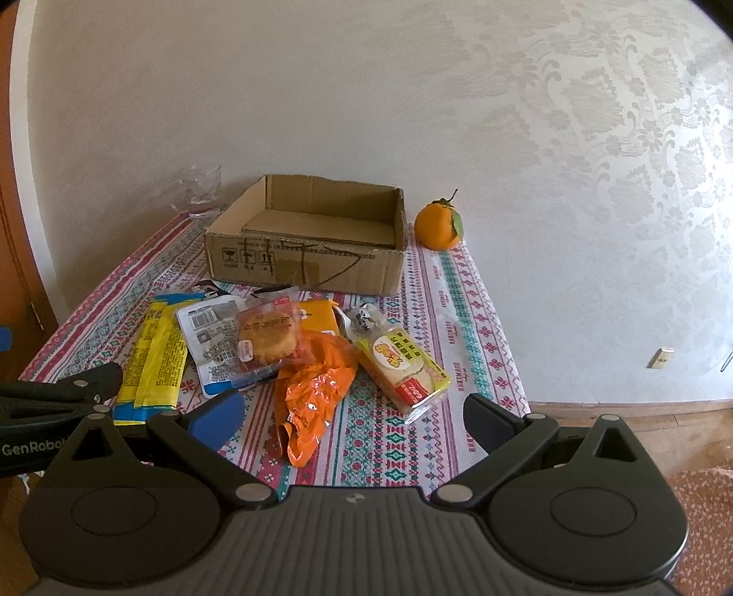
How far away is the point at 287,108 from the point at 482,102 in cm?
34.8

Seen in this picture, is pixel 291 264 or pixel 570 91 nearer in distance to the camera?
pixel 291 264

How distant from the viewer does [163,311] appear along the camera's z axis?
338 mm

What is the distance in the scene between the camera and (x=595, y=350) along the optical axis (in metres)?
0.800

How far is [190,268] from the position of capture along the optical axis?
17.83 inches

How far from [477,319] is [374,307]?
139mm

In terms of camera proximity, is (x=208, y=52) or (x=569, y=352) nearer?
(x=208, y=52)

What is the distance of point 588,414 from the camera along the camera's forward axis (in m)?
0.963

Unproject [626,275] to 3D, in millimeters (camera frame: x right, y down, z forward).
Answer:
(691, -98, 656)

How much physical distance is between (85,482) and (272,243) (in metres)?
0.362

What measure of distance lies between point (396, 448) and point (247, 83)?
620 mm

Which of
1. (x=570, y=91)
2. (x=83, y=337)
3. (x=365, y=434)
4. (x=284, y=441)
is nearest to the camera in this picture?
(x=284, y=441)

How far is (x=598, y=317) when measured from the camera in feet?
2.415

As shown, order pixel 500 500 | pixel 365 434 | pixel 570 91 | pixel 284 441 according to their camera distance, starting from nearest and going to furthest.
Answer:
pixel 500 500 → pixel 284 441 → pixel 365 434 → pixel 570 91

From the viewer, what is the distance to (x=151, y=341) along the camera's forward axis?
304 millimetres

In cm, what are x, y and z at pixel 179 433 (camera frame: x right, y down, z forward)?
(-4.5, 3.1, 7.6)

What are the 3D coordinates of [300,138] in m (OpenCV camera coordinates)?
(-0.096, -0.319, 0.557)

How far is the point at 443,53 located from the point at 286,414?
59.5 cm

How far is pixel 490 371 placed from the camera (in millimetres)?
351

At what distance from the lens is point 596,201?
0.565 m

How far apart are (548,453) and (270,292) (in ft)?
1.247

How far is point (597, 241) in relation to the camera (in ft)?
2.025

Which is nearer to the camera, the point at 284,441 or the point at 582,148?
the point at 284,441
